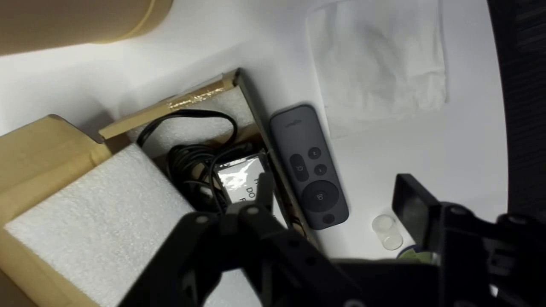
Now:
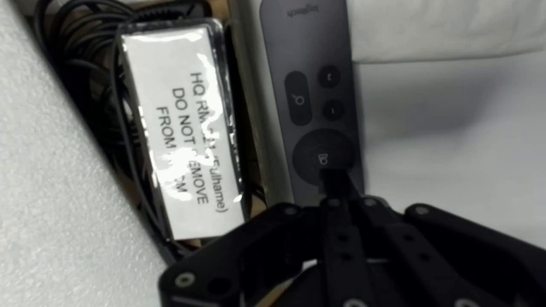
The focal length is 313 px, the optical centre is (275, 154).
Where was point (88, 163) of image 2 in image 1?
hidden
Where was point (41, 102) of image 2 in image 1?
[178, 208]
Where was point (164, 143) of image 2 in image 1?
hidden
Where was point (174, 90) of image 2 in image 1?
[247, 189]
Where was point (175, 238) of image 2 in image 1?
hidden
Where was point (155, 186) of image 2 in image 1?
hidden
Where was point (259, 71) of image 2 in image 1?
[280, 155]
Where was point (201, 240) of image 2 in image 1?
hidden
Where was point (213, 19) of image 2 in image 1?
[261, 152]
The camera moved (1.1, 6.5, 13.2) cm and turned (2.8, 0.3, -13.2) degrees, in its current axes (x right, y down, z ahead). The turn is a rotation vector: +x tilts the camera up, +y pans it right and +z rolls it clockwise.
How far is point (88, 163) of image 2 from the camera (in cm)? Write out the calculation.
Match in image 1: hidden, so can't triangulate
Depth by eye: about 16.2 cm
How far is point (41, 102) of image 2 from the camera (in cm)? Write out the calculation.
Match in image 1: (178, 208)
Lens distortion: small
Without the rotation = (178, 208) rotated by (-2.8, -0.3, 13.2) degrees = (164, 200)
Shift in x = 164 - 41 = 123 px
Pixels from centre = 164 - 275 = -111 px
Depth = (focal length * move right - pixels from centre * move ahead) / shift = (313 * 1.1 - (-111) * 13.2) / 123 = (344.3 - (-1465.2)) / 123 = 1809.5 / 123 = 14.7 cm
